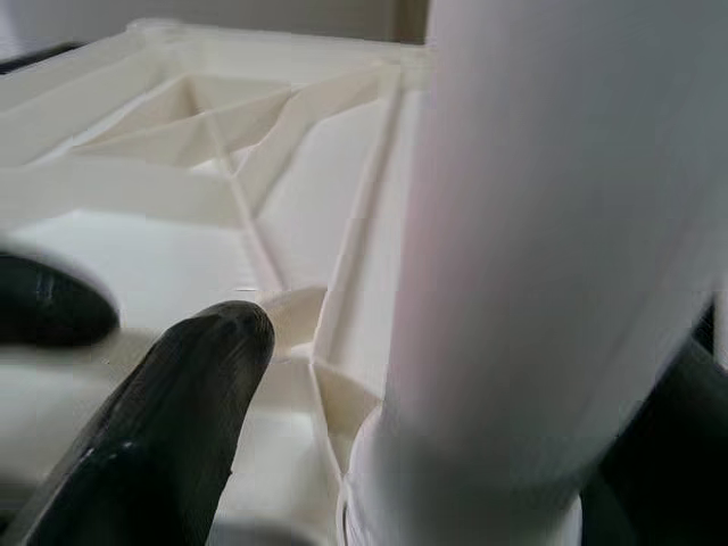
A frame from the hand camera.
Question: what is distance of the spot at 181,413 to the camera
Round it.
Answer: roughly 6 centimetres

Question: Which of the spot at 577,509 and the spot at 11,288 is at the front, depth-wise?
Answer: the spot at 577,509

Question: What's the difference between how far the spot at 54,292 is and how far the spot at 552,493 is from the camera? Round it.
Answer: roughly 4 centimetres

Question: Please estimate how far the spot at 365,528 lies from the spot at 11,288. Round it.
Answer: roughly 9 centimetres

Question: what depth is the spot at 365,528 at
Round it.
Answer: roughly 7 centimetres

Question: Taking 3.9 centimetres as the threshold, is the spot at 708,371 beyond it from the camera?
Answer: yes

